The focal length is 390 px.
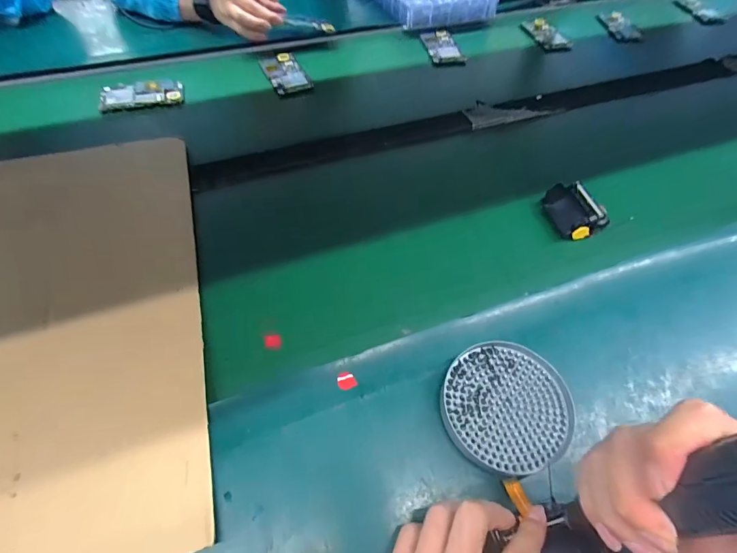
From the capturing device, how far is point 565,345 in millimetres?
397

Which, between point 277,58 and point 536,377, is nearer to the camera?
point 536,377

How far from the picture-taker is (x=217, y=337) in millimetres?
397

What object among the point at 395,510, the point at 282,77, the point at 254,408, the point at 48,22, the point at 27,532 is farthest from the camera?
the point at 48,22

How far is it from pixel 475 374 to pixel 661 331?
0.708 ft

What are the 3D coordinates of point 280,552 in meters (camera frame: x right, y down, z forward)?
(-0.067, 0.210, 0.299)

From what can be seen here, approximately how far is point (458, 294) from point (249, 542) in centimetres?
31.1

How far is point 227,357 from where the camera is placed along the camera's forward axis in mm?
386

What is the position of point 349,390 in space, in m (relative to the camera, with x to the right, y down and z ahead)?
(-0.018, 0.107, 0.369)

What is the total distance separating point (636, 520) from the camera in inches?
7.61

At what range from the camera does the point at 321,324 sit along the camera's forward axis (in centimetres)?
41.3

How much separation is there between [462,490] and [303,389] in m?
0.162

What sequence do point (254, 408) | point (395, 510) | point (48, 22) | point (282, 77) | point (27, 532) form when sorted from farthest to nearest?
point (48, 22), point (282, 77), point (27, 532), point (254, 408), point (395, 510)

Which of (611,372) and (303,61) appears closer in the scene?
(611,372)

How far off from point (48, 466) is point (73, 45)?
0.839m

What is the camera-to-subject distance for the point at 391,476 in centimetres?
33.2

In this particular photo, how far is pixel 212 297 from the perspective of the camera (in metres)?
0.423

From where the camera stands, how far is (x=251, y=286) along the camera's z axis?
1.435ft

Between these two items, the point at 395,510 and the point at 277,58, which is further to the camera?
the point at 277,58

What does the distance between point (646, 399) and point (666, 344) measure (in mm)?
72

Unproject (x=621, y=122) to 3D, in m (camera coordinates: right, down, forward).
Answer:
(0.517, -0.315, 0.803)

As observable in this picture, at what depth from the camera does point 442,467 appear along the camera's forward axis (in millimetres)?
337

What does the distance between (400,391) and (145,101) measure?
1.922 feet
